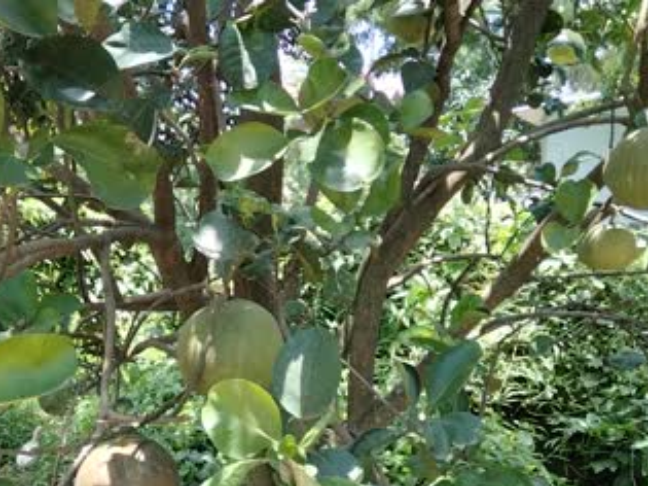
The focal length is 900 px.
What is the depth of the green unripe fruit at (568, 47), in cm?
131.5
